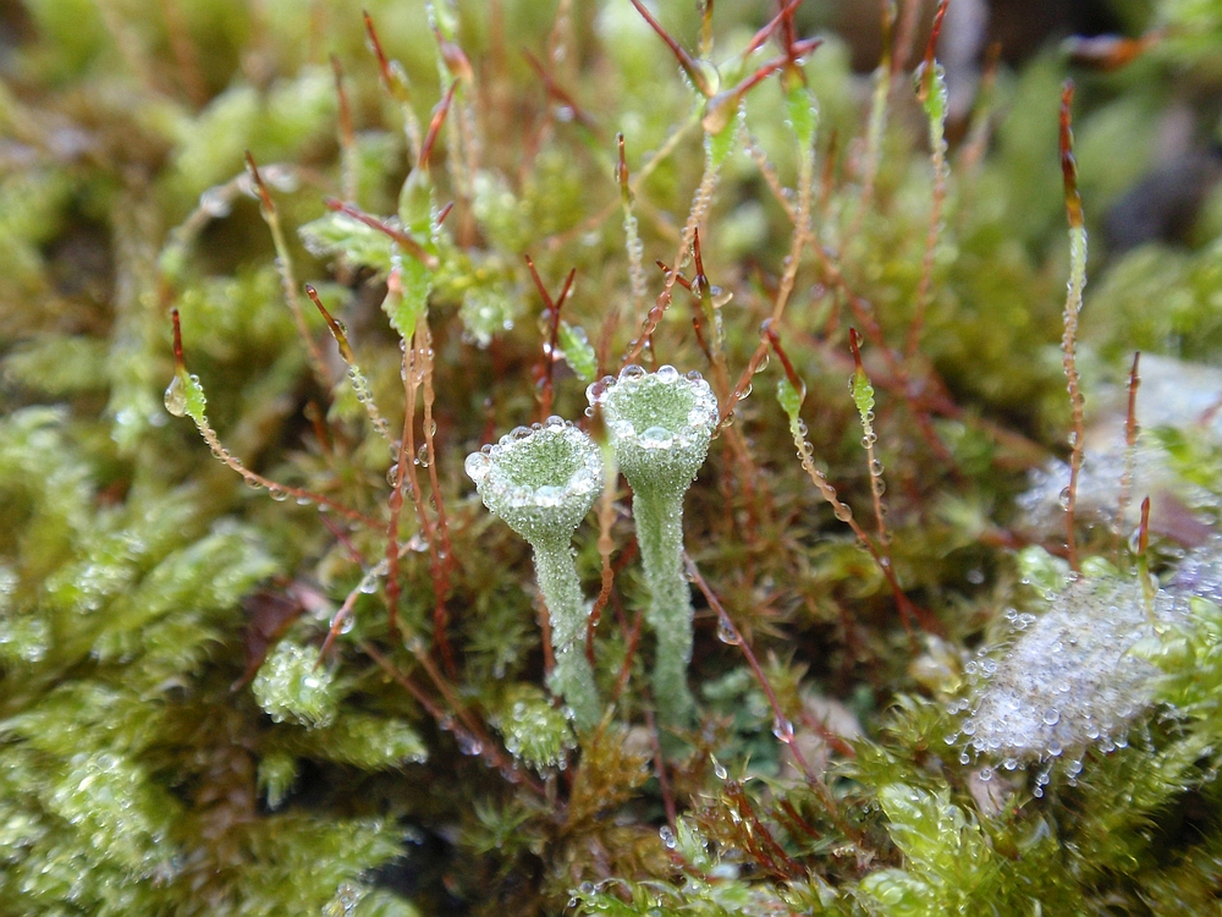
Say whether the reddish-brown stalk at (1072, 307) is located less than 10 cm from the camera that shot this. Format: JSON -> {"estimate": true}
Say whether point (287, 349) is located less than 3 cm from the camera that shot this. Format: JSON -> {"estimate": false}
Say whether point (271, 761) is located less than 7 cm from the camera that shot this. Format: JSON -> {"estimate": true}
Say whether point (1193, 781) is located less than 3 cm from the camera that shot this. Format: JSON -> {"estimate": false}
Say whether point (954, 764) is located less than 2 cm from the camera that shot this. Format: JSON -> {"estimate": false}
